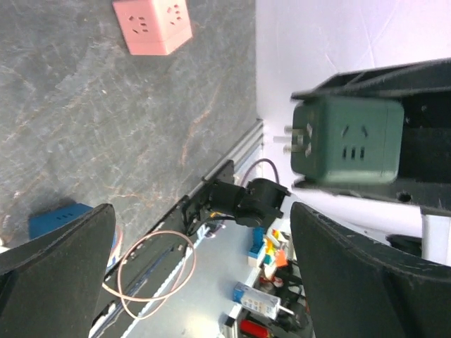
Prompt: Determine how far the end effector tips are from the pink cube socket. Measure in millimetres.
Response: 247 mm

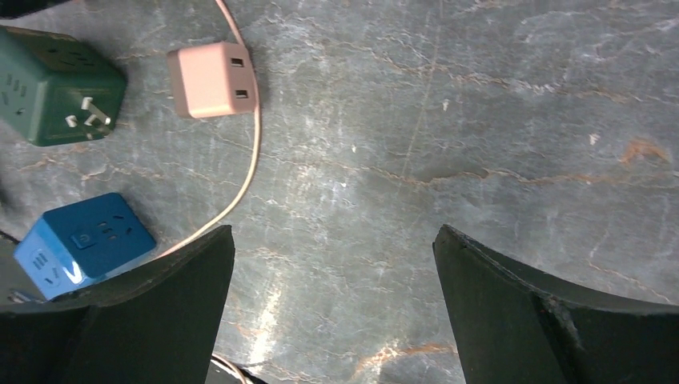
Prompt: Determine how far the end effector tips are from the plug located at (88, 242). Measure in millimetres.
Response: 204 mm

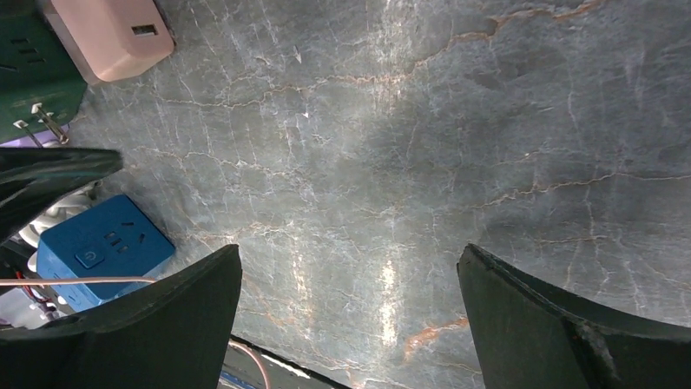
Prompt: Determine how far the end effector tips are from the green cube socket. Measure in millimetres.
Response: 203 mm

